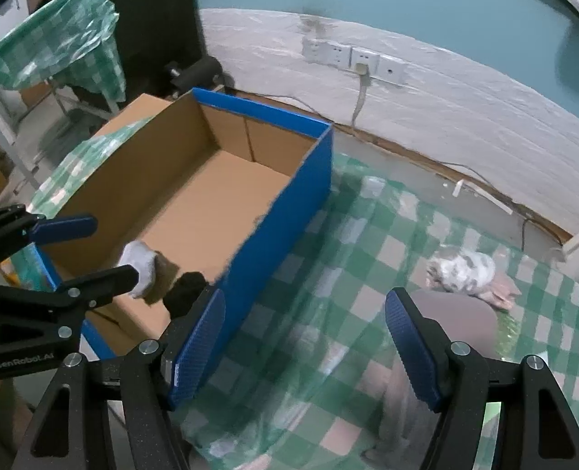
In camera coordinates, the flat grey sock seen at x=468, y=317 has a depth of 23 centimeters.
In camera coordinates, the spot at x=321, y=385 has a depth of 24 centimeters.
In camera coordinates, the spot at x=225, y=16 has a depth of 79 centimeters.
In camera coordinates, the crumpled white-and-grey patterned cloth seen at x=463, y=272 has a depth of 25 centimeters.
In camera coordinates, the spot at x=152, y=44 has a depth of 77 centimeters.
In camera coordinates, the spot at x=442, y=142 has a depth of 75 centimeters.
